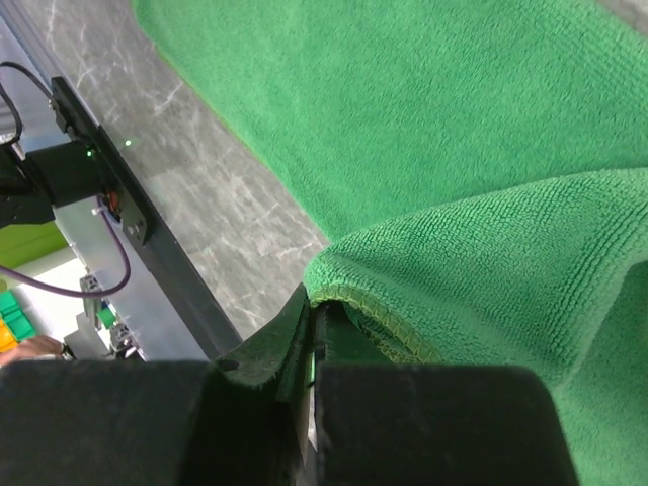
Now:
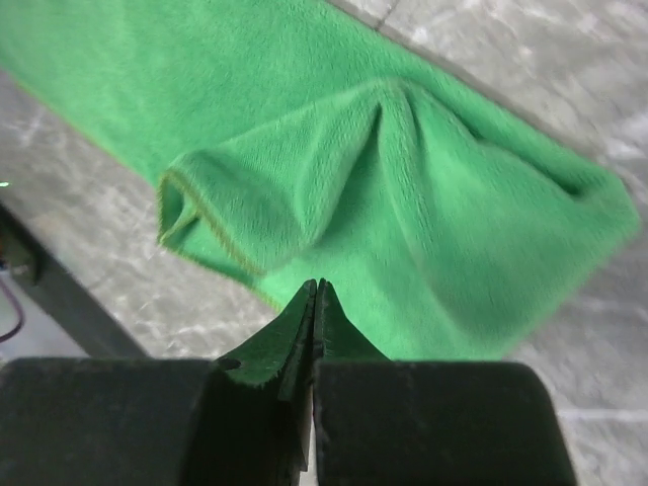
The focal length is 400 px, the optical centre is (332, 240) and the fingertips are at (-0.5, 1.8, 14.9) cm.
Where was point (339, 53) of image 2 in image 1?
[624, 99]
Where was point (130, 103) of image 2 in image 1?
[282, 99]
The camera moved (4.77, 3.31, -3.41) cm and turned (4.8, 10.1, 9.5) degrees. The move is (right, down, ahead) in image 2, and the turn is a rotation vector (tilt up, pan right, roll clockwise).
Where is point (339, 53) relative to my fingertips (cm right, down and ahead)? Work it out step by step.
In image 1: (624, 99)
Lens distortion: small
With the camera's turn undone = (624, 99) rotated by (-4.8, -10.1, -9.5) degrees = (501, 112)
Disparity in x = 501 - 339 = 162 px
Pixels from centre = 501 - 332 = 169 px
Depth = (focal length * move right - pixels from centre * move ahead) / disparity = (400 * 4.77 - 169 * (-3.41)) / 162 = (1908 - (-576.29)) / 162 = 2484.29 / 162 = 15.3 cm
Right of the camera = (x - centre x) * depth / focal length = (339 - 332) * 15.3 / 400 = 0.3 cm
Down from the camera = (y - centre y) * depth / focal length = (53 - 240) * 15.3 / 400 = -7.2 cm
Offset = (right, down, depth) - fingertips = (0.3, -7.2, 15.3) - (-0.5, 1.8, 14.9) = (0.8, -9.0, 0.4) cm
Would the fingertips close on that exact spot? no
